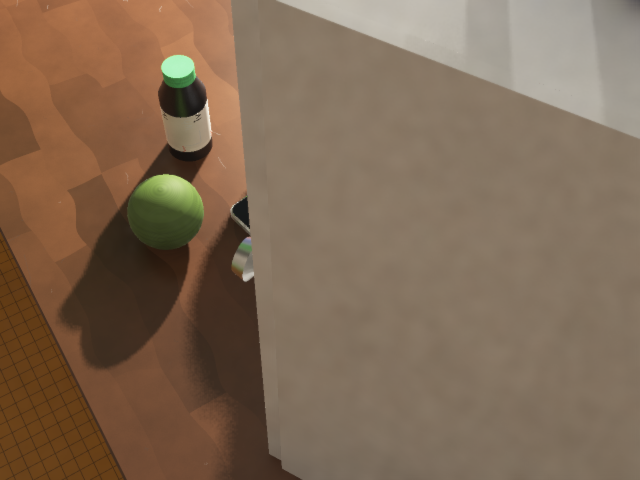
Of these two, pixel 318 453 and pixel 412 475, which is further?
pixel 318 453

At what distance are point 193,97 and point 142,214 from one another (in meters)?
0.127

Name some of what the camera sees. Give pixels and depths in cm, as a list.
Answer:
- bottle (184, 110): 79.5 cm

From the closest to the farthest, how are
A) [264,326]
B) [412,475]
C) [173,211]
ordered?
[264,326] < [412,475] < [173,211]

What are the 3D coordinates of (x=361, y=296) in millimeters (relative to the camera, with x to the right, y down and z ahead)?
(20, 27, 406)

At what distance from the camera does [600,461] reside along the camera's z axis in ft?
1.348

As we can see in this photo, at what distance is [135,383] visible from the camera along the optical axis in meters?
0.717

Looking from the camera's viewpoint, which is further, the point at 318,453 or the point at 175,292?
the point at 175,292

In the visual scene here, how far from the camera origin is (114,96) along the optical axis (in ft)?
2.970

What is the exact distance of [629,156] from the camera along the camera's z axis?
25.9 centimetres

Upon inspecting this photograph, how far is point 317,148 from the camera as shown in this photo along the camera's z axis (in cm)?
33.5

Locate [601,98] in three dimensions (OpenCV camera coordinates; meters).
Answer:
(0.088, -0.044, 0.262)

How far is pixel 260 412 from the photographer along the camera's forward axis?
0.704 m

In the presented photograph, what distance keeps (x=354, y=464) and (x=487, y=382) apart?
8.15 inches

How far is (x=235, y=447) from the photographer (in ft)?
2.252

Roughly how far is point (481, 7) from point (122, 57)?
2.364ft

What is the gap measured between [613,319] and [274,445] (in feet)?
1.275

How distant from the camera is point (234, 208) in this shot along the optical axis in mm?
813
